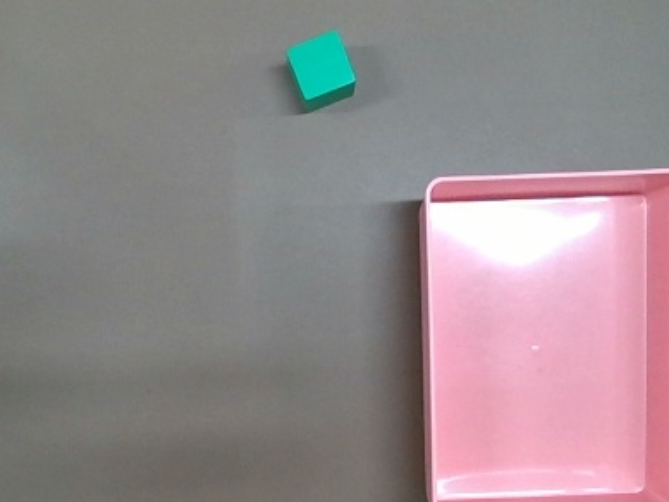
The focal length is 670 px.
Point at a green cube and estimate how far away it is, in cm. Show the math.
Pixel: (319, 62)
Opposite edges: (312, 40), (333, 102)
Size in pixels = sqrt((333 - 312)^2 + (102 - 40)^2) = 65 px
Actual size ≈ 5.7 cm
Depth = focal length * actual size / size in pixels = 670 * 5.7 / 65 = 58.8 cm
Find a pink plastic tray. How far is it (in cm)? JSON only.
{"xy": [571, 279], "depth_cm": 65.2}
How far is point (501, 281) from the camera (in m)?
0.653
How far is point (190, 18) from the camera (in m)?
0.634
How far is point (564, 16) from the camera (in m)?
0.628
